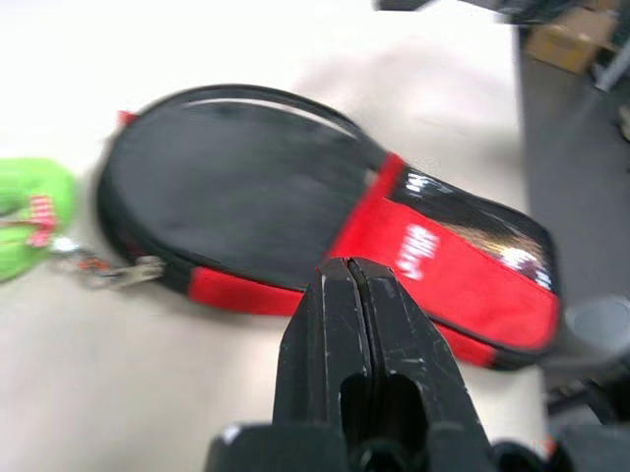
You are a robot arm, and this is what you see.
estimated depth of the spot at pixel (494, 229) - 22.4 cm
depth of the spot at pixel (484, 296) - 19.4 cm
camera depth of the spot at pixel (297, 442) - 5.0 cm
